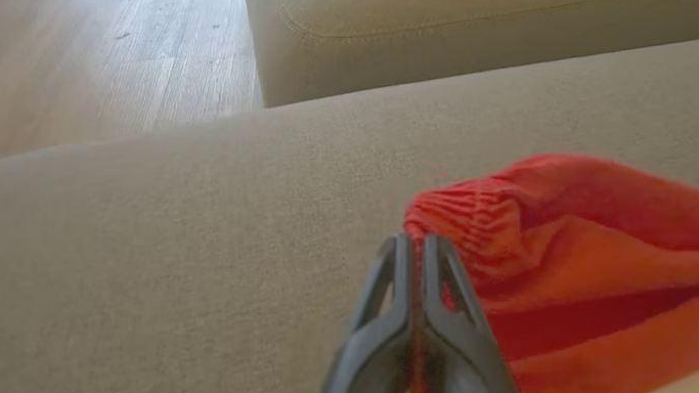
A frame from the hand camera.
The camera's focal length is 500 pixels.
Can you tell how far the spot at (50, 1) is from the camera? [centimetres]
138.5cm
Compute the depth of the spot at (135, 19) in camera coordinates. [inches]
49.6in
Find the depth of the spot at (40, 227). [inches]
11.2in
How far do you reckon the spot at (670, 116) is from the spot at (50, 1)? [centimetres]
154.9cm
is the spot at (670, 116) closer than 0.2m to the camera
no
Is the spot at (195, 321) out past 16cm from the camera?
yes
